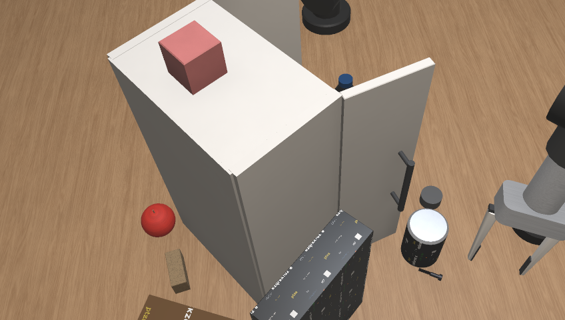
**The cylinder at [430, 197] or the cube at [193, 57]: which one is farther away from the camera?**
the cylinder

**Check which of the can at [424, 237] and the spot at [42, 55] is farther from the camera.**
the spot at [42, 55]

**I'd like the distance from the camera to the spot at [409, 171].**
82.2 centimetres

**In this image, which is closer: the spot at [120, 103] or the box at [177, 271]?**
the box at [177, 271]

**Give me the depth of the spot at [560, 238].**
65.2 centimetres

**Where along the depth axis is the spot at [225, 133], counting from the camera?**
65.2 centimetres

